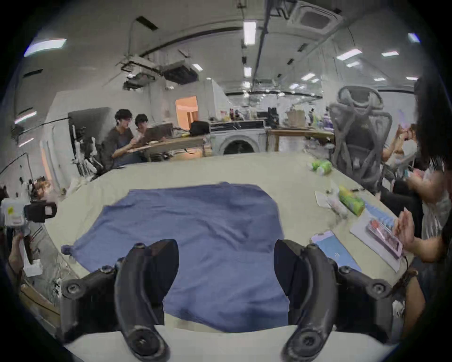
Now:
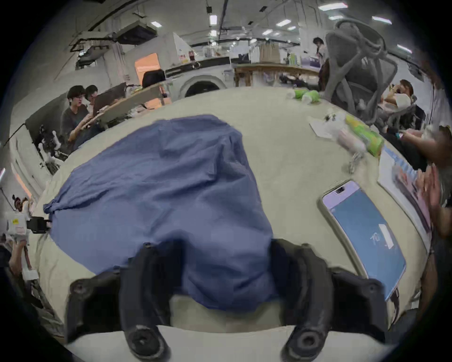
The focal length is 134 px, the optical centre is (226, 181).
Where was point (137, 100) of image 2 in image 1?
[183, 144]
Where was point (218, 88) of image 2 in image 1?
[253, 149]
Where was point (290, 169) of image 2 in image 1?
[298, 224]
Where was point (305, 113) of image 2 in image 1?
[316, 185]
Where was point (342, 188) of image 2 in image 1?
[322, 234]
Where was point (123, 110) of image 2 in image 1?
[167, 149]
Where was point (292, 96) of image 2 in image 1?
[310, 169]
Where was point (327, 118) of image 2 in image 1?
[327, 192]
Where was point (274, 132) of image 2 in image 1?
[293, 202]
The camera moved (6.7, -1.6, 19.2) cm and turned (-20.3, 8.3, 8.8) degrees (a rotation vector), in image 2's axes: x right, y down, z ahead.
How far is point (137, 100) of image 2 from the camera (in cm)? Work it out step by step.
In image 1: (183, 144)
Lens distortion: too large to triangulate
Estimated depth ≈ 86.0 cm
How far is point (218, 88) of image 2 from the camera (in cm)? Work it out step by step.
In image 1: (253, 149)
Lens distortion: too large to triangulate
Estimated depth ≈ 101.6 cm
